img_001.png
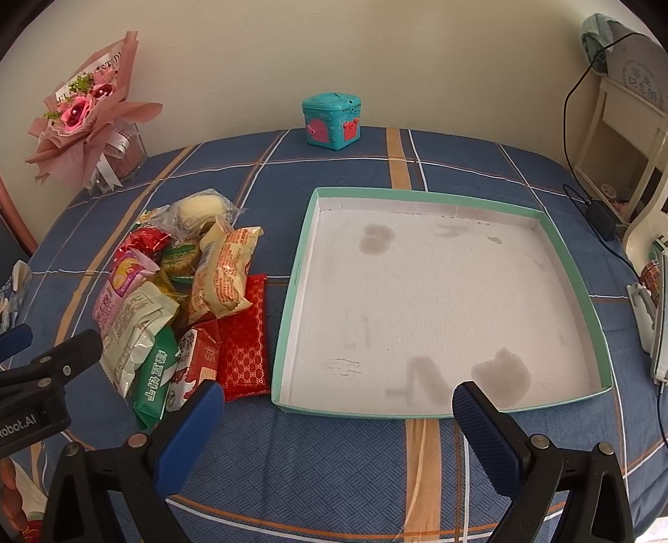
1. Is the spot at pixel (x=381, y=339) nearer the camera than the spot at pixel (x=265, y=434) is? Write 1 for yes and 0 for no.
0
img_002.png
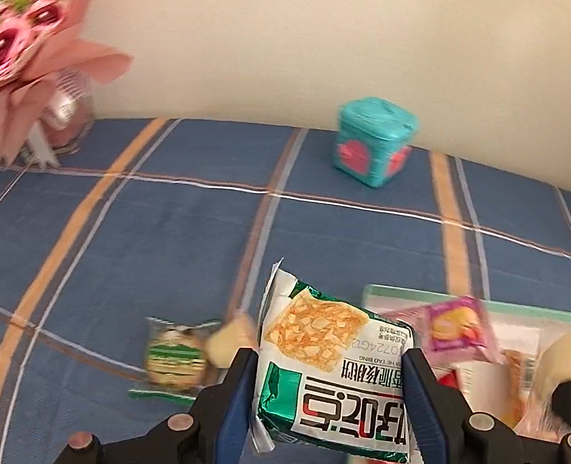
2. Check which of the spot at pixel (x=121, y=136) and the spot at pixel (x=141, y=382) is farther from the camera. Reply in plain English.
When the spot at pixel (x=121, y=136) and the spot at pixel (x=141, y=382) are compared by camera distance, the farther is the spot at pixel (x=121, y=136).
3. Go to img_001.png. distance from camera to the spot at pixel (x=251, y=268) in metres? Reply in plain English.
From the lens, the spot at pixel (x=251, y=268) is about 0.268 m away.
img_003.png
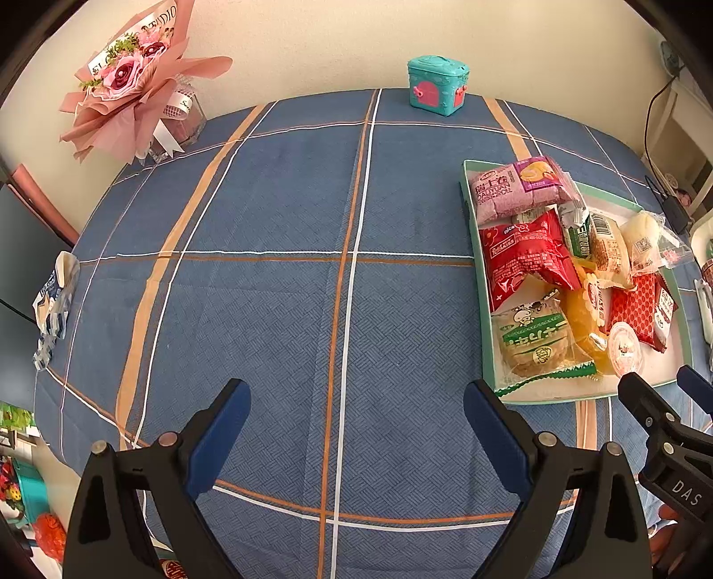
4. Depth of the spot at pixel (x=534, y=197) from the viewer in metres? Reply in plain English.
Relative to the camera, the spot at pixel (x=534, y=197) sits at a depth of 0.183 m.
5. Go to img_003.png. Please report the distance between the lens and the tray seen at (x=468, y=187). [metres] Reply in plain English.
Along the camera's viewing axis, the tray seen at (x=468, y=187) is 0.218 m out.
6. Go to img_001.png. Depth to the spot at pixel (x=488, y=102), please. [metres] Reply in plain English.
Along the camera's viewing axis, the spot at pixel (x=488, y=102) is 0.427 m out.
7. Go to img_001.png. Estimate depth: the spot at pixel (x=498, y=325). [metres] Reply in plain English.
The range from the camera to the spot at pixel (x=498, y=325) is 0.210 m.
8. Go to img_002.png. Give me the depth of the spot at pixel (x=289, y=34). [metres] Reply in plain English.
The estimated depth of the spot at pixel (x=289, y=34) from the camera is 0.437 m.
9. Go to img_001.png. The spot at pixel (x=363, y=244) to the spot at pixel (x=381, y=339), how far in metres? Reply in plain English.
As the crow flies, the spot at pixel (x=363, y=244) to the spot at pixel (x=381, y=339) is 0.106 m.
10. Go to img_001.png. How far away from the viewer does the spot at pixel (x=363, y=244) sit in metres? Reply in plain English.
The spot at pixel (x=363, y=244) appears at a camera distance of 0.277 m.
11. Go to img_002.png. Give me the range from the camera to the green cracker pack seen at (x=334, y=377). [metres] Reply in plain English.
The image puts the green cracker pack seen at (x=334, y=377) at a depth of 0.102 m.
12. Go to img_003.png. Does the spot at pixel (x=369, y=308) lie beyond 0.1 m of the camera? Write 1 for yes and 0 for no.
1
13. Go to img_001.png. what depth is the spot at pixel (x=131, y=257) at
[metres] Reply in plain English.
From the lens, the spot at pixel (x=131, y=257) is about 0.234 m away.
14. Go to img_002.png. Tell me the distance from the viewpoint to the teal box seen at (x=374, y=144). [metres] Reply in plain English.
From the lens, the teal box seen at (x=374, y=144) is about 0.368 m away.
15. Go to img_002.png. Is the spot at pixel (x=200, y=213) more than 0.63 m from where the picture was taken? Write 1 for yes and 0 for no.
0
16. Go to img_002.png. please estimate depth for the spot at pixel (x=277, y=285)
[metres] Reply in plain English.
In camera coordinates, the spot at pixel (x=277, y=285) has a depth of 0.119 m.
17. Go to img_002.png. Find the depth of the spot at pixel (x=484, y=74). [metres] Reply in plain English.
Measured from the camera, the spot at pixel (x=484, y=74) is 0.402 m away.
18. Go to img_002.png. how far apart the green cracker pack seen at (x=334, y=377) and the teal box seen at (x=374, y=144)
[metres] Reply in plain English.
The distance separating the green cracker pack seen at (x=334, y=377) and the teal box seen at (x=374, y=144) is roughly 0.314 m.
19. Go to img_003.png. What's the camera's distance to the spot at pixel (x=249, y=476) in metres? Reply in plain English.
Measured from the camera, the spot at pixel (x=249, y=476) is 0.167 m away.
